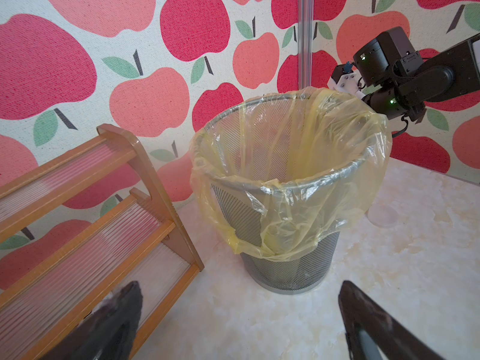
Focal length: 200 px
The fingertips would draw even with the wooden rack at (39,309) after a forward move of 4 in.
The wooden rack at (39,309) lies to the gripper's left.
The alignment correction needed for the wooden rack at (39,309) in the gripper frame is 11 in left and 7 in down.
